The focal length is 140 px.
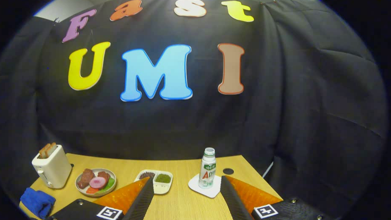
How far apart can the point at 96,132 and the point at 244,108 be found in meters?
0.819

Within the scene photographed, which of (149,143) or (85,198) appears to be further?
(149,143)

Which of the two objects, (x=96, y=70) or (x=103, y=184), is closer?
(x=103, y=184)

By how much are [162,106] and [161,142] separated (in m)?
0.214

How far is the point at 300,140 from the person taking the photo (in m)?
0.556

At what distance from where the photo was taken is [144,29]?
1.894ft

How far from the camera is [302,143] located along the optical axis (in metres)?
0.541

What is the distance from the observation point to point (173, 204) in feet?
1.189

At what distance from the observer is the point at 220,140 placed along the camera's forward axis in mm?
724

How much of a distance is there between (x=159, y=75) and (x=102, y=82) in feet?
0.976

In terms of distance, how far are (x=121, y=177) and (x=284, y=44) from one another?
1213 mm

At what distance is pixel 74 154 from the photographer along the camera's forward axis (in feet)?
1.900

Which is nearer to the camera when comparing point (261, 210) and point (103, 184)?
point (261, 210)

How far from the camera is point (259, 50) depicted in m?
0.679

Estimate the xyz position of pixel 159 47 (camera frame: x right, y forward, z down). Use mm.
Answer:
(-172, 601, -359)

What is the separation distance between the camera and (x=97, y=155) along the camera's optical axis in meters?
0.623

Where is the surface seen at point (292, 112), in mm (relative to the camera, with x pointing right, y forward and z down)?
(535, 631, -1)
